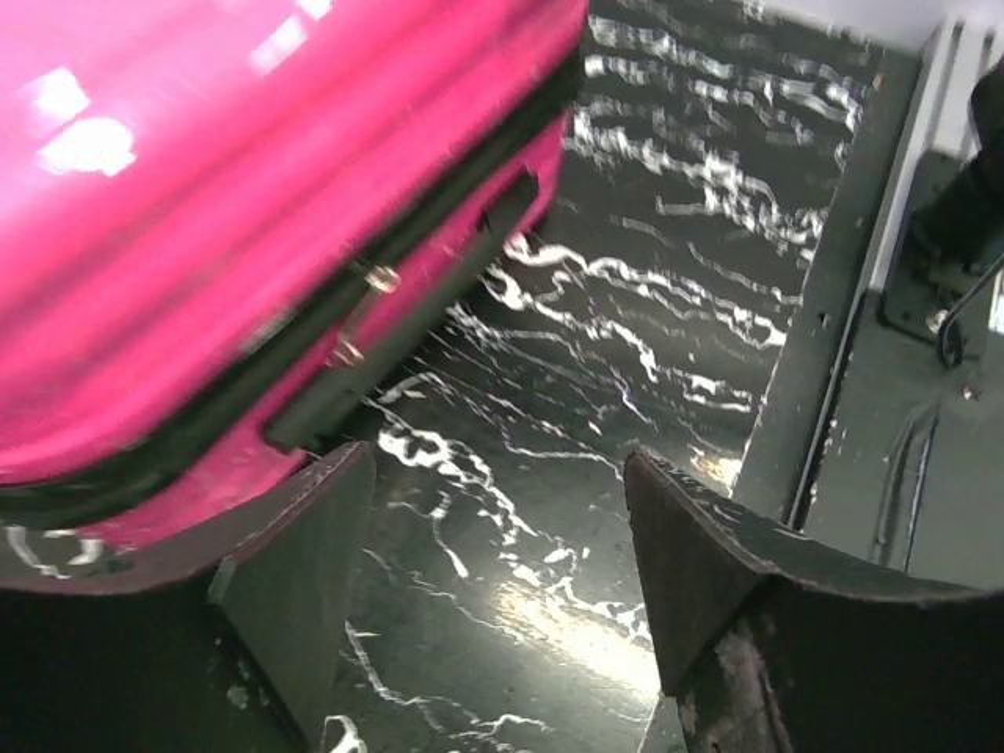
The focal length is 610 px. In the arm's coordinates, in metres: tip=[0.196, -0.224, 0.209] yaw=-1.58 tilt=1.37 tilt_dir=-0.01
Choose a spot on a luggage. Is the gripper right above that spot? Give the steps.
Luggage: at (256, 192)
Where the gripper would land: (480, 601)
Gap right in the picture: about -0.085 m
Gap up in the picture: about 0.102 m
Picture right, in the arm's axes = (cos(yaw), sin(yaw)) = (cos(-1.58), sin(-1.58)) = (-0.009, -1.000)
Picture up, in the arm's axes = (-sin(yaw), cos(yaw)) = (1.000, -0.009)
Move = gap right * picture right + gap up * picture up = -0.085 * (-0.009, -1.000) + 0.102 * (1.000, -0.009) = (0.103, 0.084) m
Target = tip + move = (0.196, -0.224) + (0.103, 0.084) = (0.299, -0.140) m
Length of the move = sqrt(0.103^2 + 0.084^2) = 0.133 m
Lined up (within 0.02 m)? 0.133 >= 0.02, so no
